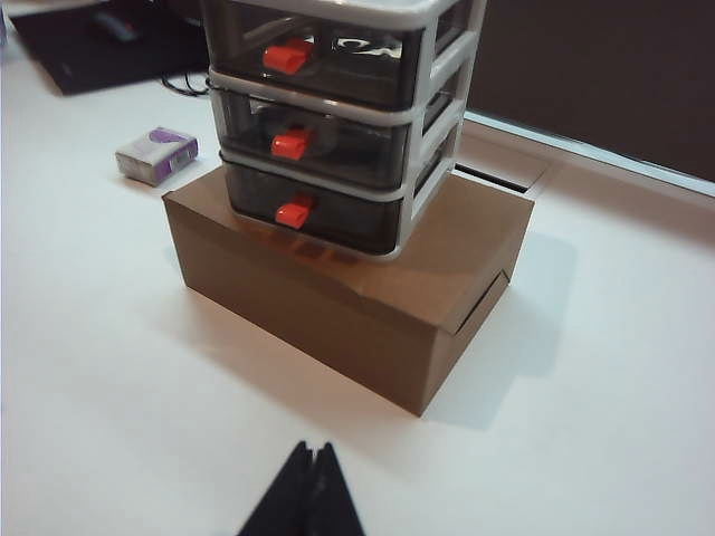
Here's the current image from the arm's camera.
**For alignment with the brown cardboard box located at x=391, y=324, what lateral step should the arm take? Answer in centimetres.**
Looks like 2.2 centimetres right.

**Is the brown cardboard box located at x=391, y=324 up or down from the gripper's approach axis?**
Go down.

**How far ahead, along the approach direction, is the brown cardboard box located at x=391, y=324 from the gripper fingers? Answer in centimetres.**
Approximately 19.0 centimetres.

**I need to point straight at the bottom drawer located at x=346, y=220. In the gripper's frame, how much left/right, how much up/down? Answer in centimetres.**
Go 0.7 centimetres left and 6.3 centimetres down.

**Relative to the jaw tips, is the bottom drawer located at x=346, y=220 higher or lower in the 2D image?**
The bottom drawer located at x=346, y=220 is higher in the 2D image.

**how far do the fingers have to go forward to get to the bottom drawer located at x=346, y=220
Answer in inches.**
Estimated 9.1 inches.

